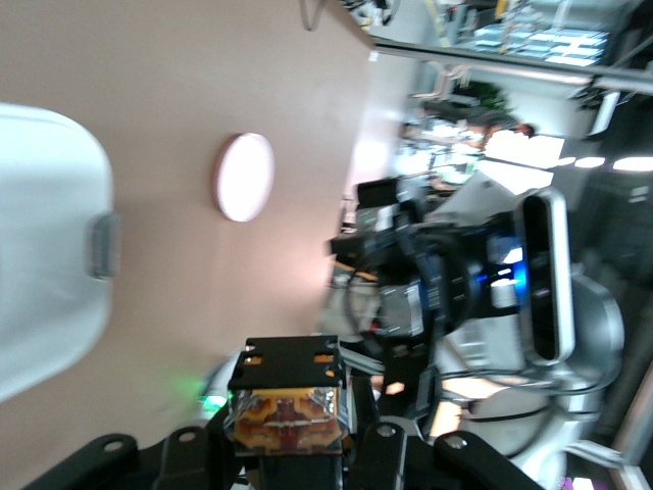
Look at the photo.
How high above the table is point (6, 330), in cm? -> 14.9cm.
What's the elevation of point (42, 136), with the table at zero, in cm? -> 14.3cm.
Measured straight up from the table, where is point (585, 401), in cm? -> 64.8cm.
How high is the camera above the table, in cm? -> 47.2cm.
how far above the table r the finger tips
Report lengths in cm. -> 42.9cm.
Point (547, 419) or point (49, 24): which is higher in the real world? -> Point (547, 419).
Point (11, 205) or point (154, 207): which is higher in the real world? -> Point (11, 205).
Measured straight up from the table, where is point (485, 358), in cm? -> 51.4cm.
